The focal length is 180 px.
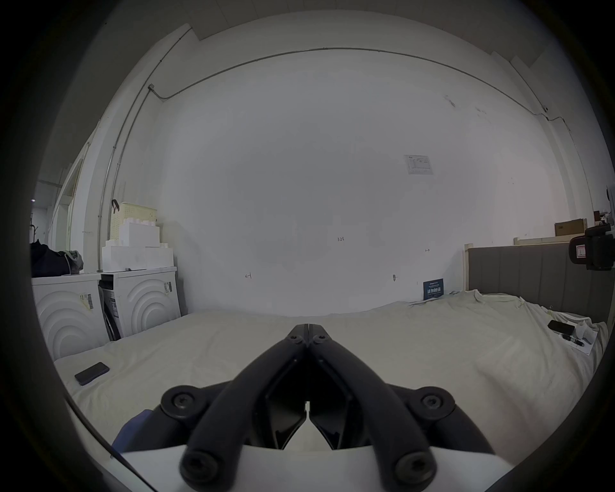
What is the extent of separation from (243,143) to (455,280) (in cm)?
198.2

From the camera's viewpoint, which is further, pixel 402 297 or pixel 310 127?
pixel 310 127

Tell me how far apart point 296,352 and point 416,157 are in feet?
5.027

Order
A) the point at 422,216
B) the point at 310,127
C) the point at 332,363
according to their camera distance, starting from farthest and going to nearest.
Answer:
the point at 310,127, the point at 422,216, the point at 332,363

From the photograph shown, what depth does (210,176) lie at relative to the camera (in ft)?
4.233

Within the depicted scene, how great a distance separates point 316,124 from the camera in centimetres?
121.4

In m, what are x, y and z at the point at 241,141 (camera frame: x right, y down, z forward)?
(-0.545, -0.870, 1.273)

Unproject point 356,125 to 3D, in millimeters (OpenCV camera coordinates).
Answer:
(377, -942, 1182)

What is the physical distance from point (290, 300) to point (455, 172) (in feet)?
5.377

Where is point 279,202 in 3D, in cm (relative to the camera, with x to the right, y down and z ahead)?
(-20.0, -30.1, 121.7)

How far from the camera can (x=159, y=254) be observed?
1.054 meters

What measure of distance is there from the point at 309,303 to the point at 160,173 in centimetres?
191.6

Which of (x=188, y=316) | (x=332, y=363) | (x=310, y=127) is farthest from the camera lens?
(x=310, y=127)

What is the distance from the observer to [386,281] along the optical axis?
112.1 centimetres

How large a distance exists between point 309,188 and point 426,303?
3.534 feet

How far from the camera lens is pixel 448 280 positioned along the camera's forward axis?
3.502ft

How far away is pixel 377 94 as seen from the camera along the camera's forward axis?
3.842 feet

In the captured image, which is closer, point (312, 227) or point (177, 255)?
point (312, 227)

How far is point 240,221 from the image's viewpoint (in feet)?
4.076

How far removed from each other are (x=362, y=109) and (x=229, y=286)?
1761 millimetres

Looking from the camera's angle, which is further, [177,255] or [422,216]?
[177,255]

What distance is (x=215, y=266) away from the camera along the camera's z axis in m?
1.251

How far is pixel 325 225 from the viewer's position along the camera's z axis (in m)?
1.179
